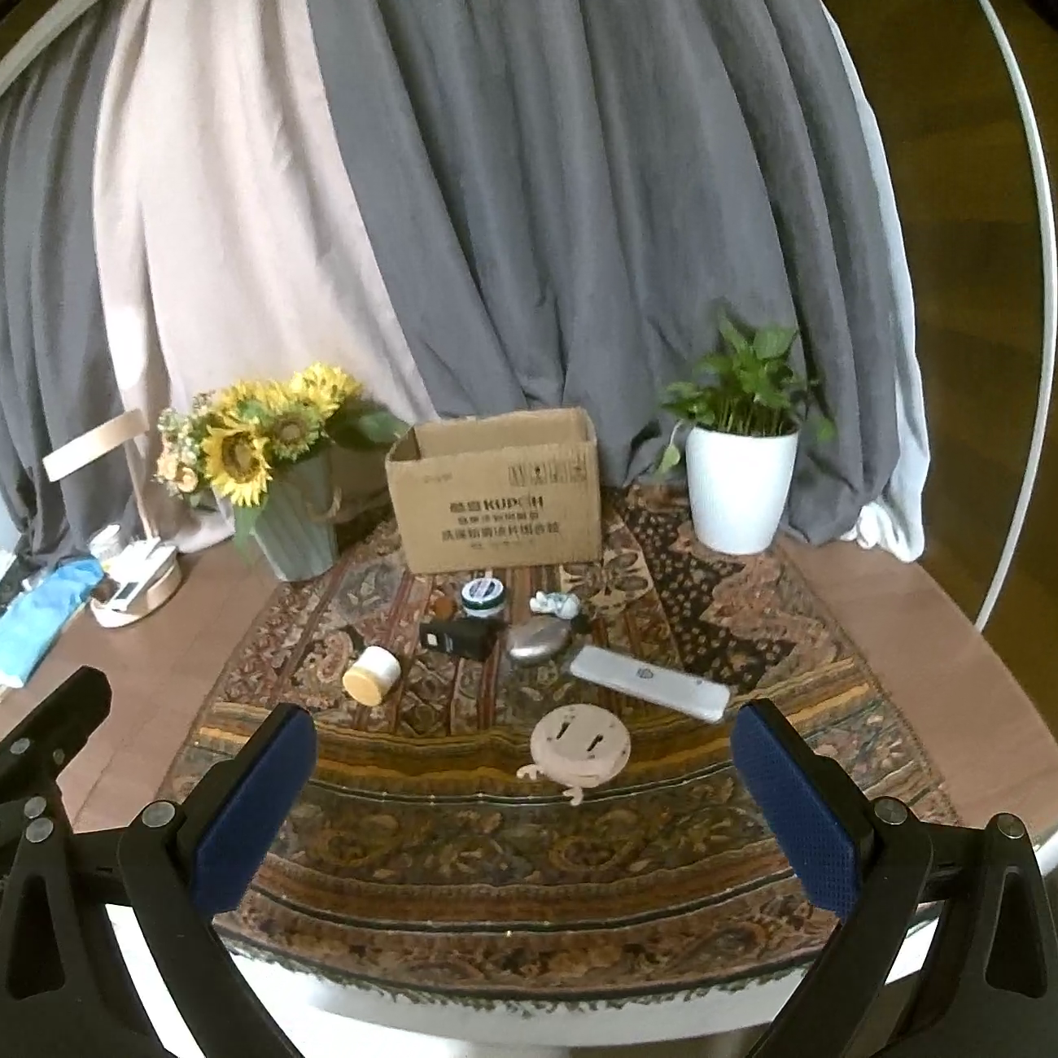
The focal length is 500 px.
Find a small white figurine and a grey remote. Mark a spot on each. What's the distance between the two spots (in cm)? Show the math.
Small white figurine: pixel (554, 605), depth: about 49.3 cm
Grey remote: pixel (649, 684), depth: about 39.4 cm
Offset in the image plane: about 9.2 cm
Depth offset = 49.3 - 39.4 = 9.9 cm
Straight-line distance = sqrt(offset in the image plane^2 + depth offset^2) = sqrt(9.2^2 + 9.9^2) = 13.5 cm
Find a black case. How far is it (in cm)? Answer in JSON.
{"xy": [461, 638], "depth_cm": 45.6}
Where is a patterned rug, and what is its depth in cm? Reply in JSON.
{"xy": [514, 813], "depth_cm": 31.7}
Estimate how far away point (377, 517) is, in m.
0.728
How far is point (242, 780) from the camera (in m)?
0.074
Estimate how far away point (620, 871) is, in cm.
26.8
